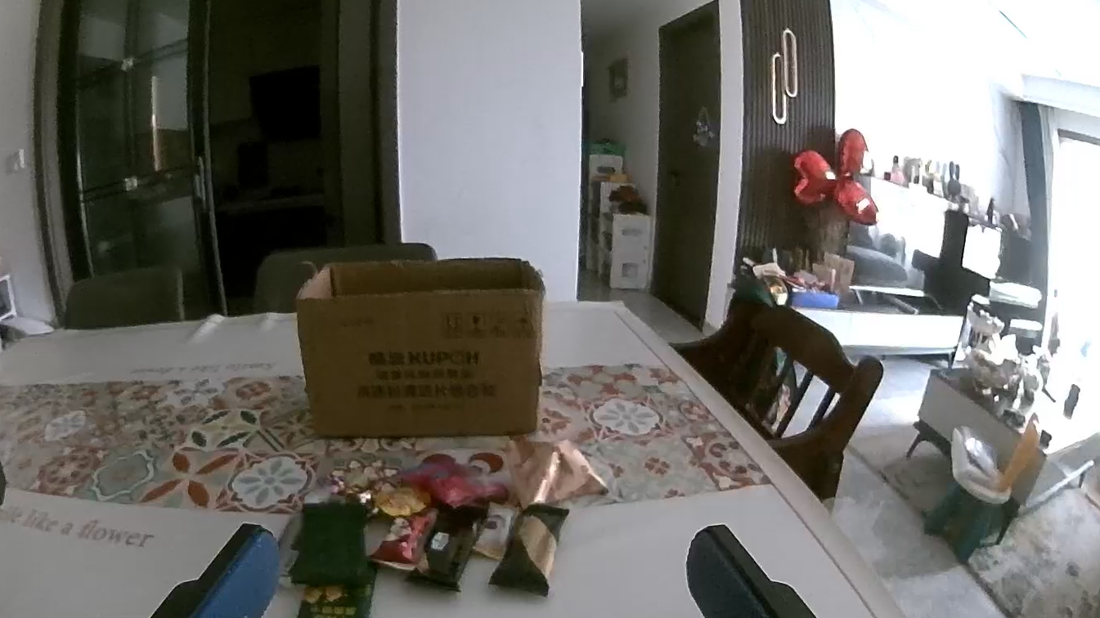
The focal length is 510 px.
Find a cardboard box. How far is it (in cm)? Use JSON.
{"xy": [410, 348], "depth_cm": 46.0}
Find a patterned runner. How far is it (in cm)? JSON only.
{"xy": [232, 444], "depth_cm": 49.1}
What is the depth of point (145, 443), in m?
0.48
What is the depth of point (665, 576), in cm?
32.8
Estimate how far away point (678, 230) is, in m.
3.22
